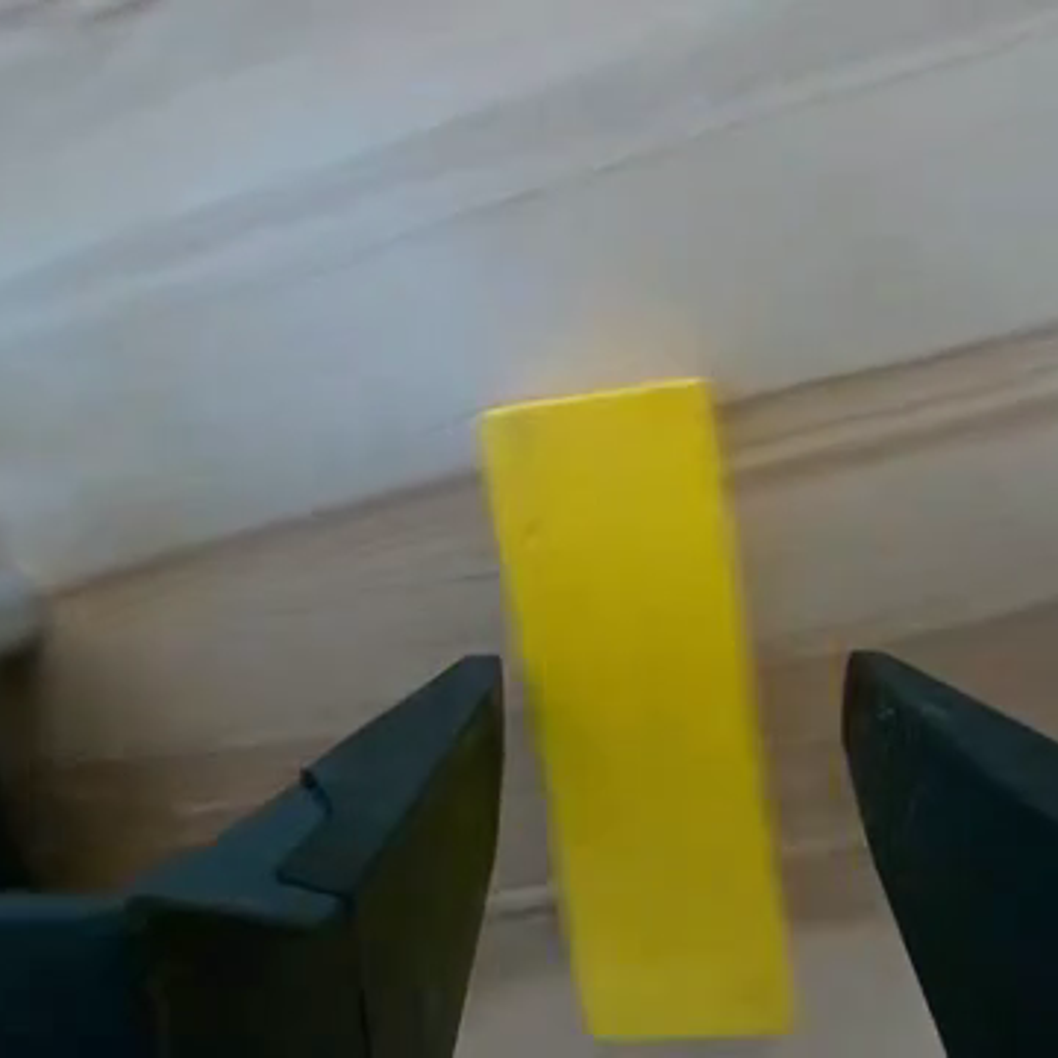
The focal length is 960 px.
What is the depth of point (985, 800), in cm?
7.5
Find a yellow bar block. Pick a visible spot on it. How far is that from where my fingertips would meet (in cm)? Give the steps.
Where the fingertips would meet: pixel (689, 704), depth: about 11.0 cm
Yellow bar block: pixel (630, 692), depth: about 10.3 cm
Forward = object depth - fingertip depth = 10.3 - 11.0 = -0.7 cm
Right of the fingertips: about -0.7 cm
Down from the fingertips: about -0.2 cm
Distance = sqrt(forward^2 + right^2 + down^2) = sqrt((-0.7)^2 + (-0.7)^2 + (-0.2)^2) = 1.0 cm
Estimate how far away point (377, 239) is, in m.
0.11
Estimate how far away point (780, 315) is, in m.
0.11
